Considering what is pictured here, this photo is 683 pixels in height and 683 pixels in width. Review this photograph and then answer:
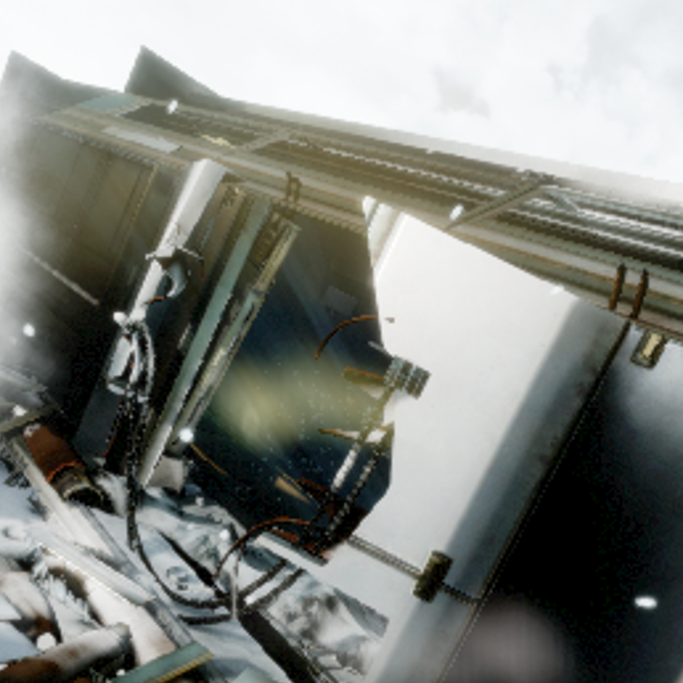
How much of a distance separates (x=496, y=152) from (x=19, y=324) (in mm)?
5717

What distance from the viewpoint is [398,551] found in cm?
431

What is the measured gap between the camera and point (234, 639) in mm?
5174

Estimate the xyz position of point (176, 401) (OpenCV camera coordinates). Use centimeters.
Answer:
(-141, 56, 736)

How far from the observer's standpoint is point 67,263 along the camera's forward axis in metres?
9.54

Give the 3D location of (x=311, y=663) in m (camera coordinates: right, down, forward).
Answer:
(-0.20, 2.10, 5.23)

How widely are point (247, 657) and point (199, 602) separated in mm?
682

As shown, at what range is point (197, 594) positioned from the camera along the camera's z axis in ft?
18.2

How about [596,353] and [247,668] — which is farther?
[247,668]

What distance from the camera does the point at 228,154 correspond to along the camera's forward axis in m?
8.97

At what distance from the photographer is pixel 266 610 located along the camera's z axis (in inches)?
233

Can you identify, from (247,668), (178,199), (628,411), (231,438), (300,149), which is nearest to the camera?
(628,411)

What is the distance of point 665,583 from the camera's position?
3.64 metres

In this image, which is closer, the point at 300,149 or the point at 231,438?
the point at 300,149

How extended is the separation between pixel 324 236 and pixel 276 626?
42.8ft

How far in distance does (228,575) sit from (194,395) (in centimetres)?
188

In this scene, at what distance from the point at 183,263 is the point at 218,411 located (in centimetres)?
937

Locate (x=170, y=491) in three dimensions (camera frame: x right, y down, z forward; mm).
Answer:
(-1525, 1371, 7520)

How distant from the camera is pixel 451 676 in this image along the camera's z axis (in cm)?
428

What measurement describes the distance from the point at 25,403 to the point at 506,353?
5364 mm

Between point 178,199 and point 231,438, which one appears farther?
point 231,438

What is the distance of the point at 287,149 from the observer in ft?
34.9

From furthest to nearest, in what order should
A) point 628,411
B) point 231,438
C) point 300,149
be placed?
point 231,438, point 300,149, point 628,411
